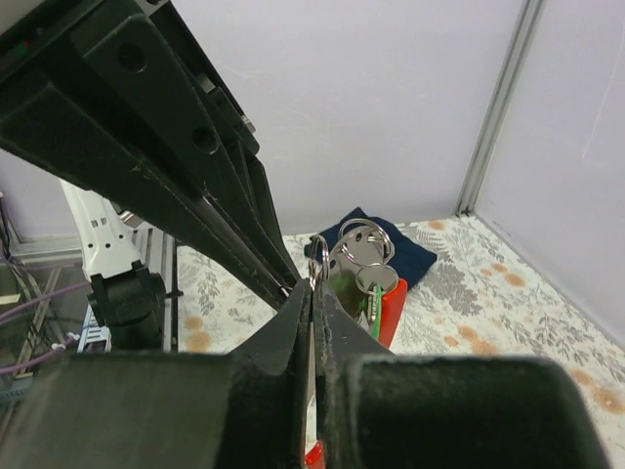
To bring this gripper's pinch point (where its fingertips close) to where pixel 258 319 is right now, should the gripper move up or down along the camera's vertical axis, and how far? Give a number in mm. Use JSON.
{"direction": "down", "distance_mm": 112}

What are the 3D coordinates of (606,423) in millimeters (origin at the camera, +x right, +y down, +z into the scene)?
(399, 253, 519)

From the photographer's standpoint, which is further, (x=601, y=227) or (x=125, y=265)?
(x=601, y=227)

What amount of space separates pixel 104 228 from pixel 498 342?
1.984 feet

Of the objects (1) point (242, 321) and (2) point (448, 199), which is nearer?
(1) point (242, 321)

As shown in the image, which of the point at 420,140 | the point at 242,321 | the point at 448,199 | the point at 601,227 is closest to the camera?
the point at 242,321

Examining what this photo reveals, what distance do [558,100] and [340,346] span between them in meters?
0.837

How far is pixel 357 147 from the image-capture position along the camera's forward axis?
0.828 metres

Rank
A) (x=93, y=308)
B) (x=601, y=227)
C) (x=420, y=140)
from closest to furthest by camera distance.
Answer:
(x=93, y=308)
(x=601, y=227)
(x=420, y=140)

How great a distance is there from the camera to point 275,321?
0.100 m

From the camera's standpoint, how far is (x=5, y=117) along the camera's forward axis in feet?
0.333

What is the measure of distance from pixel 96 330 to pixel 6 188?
33.5 centimetres

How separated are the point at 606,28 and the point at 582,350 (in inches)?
20.89

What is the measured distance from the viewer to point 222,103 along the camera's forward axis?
0.162m

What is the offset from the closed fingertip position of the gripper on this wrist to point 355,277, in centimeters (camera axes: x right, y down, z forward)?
(1.8, -0.2, 1.5)

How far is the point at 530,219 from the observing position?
0.820 metres

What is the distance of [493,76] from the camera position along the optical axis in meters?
0.819

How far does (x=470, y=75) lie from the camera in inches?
31.58

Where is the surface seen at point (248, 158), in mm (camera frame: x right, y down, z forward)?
(-33, -39, 189)

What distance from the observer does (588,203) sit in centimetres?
68.8

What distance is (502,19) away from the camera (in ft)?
2.463

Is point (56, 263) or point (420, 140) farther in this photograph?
point (420, 140)

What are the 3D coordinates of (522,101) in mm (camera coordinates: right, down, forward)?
(437, -291, 800)

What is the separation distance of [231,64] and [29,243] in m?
0.521

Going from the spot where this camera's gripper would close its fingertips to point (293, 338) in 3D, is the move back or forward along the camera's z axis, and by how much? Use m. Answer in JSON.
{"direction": "back", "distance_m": 0.061}

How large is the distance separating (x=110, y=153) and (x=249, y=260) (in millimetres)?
62

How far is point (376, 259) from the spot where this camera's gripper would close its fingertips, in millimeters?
35
